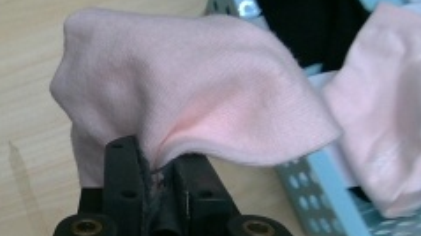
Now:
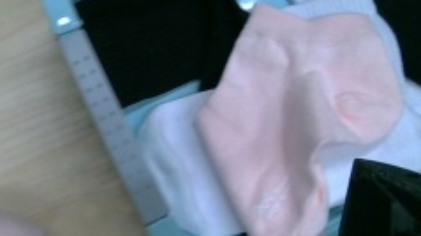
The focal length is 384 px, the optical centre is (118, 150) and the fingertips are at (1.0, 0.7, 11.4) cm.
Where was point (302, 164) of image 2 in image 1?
[414, 132]
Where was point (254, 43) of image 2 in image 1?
[375, 34]
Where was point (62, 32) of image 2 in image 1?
[247, 17]
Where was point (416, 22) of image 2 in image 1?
out of view
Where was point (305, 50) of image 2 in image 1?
out of view
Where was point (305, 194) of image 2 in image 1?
[415, 155]
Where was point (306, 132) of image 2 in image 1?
[419, 107]
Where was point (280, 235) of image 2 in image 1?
[391, 186]
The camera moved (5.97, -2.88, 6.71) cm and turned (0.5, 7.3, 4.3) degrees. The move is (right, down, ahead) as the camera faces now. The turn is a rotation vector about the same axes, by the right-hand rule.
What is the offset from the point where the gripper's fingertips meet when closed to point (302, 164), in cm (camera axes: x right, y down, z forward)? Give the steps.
Same point in image 1: (414, 132)
Lens distortion: small
With the camera's turn undone = (414, 132) rotated by (-0.5, -7.3, -4.3) degrees = (341, 118)
Disparity in y = 118 - 164 = -46 px
Pixels from centre = 118 - 150 = -32 px
Depth = (focal length · move down - pixels from centre · move ahead) / disparity = (384 · (-2.88) - (-32) · 6.71) / (-46) = (-1105.92 - (-214.72)) / (-46) = -891.2 / (-46) = 19.4 cm
Right of the camera = (x - centre x) · depth / focal length = (302 - 118) · 19.4 / 384 = 9.3 cm
Down from the camera = (y - centre y) · depth / focal length = (164 - 150) · 19.4 / 384 = 0.7 cm
Offset = (right, down, depth) - fingertips = (9.3, 0.7, 19.4) - (1.0, 0.7, 11.4) = (8.3, 0.0, 8.0) cm
Between the fingers? no
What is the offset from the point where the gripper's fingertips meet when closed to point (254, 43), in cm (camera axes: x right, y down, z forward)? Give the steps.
Same point in image 1: (375, 34)
Lens distortion: small
With the camera's turn undone = (375, 34) rotated by (-0.5, -7.3, -4.3) degrees = (301, 30)
Disparity in x = 301 - 254 = 47 px
Pixels from centre = 301 - 118 = 183 px
Depth = (focal length · move right - pixels from centre · move ahead) / disparity = (384 · 5.97 - 183 · 6.71) / 47 = (2292.48 - 1227.93) / 47 = 1064.55 / 47 = 22.6 cm
Right of the camera = (x - centre x) · depth / focal length = (254 - 118) · 22.6 / 384 = 8.0 cm
Down from the camera = (y - centre y) · depth / focal length = (43 - 150) · 22.6 / 384 = -6.3 cm
Offset = (right, down, depth) - fingertips = (8.0, -6.3, 22.6) - (1.0, 0.7, 11.4) = (7.0, -7.0, 11.2) cm
Between the fingers? no
